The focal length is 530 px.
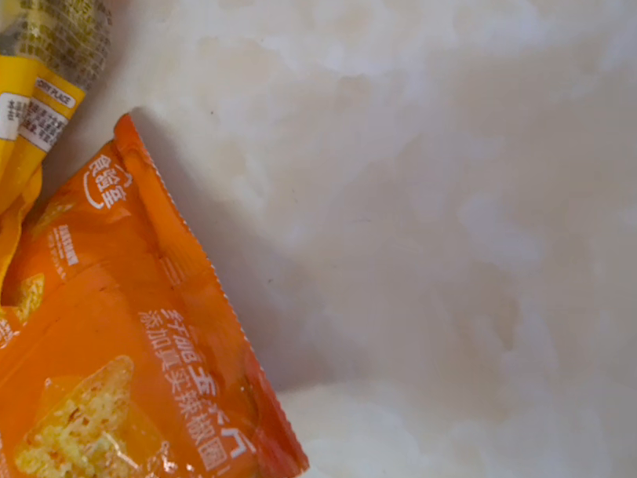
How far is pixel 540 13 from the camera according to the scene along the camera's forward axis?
0.542 feet

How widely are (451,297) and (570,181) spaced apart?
4.4cm

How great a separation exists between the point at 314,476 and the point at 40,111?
14.1cm

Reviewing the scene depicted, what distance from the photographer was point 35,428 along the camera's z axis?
13.4 cm

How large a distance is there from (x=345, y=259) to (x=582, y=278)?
0.216 ft

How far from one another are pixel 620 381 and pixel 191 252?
0.125 meters

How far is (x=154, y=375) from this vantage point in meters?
0.134

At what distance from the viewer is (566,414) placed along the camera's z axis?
150 millimetres

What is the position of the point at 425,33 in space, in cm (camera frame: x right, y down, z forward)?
(3.3, -6.0, 17.3)

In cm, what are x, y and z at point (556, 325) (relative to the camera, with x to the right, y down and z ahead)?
(6.5, 2.3, 15.3)

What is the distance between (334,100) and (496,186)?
0.057 meters

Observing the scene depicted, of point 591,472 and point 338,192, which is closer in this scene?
point 591,472

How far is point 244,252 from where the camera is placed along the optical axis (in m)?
0.178

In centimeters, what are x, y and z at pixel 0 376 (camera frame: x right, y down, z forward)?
(-9.8, 4.0, 15.1)

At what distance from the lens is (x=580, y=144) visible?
15.8 cm

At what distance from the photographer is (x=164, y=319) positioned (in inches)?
5.76

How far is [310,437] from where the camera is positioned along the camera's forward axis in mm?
164

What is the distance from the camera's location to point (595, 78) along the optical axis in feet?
0.522

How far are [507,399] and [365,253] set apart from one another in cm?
5.6

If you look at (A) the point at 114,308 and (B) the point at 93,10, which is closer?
(A) the point at 114,308

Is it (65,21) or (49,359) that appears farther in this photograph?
(65,21)
